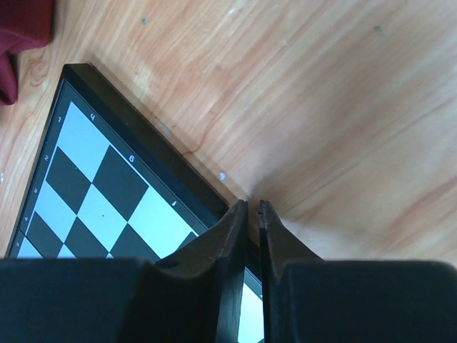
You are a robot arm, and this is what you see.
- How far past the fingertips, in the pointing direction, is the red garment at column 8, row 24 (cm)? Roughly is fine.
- About 7cm.
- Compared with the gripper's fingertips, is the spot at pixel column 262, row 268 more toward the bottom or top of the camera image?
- The spot at pixel column 262, row 268 is closer to the bottom edge than the gripper's fingertips.
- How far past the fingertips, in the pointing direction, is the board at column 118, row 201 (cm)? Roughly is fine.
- About 2cm.
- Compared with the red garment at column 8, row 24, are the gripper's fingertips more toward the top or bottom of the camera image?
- The gripper's fingertips are nearer the bottom of the camera image than the red garment at column 8, row 24.
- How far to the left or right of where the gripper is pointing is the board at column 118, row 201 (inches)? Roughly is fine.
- Roughly 3in left.
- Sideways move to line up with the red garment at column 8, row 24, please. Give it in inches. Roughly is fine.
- Roughly 5in left.
